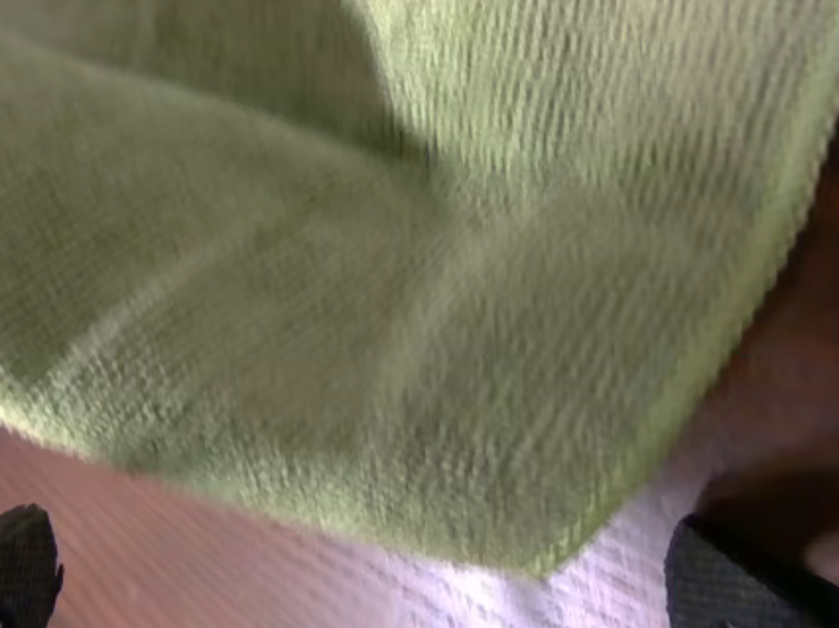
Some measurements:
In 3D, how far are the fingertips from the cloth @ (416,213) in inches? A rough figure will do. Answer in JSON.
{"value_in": 2}

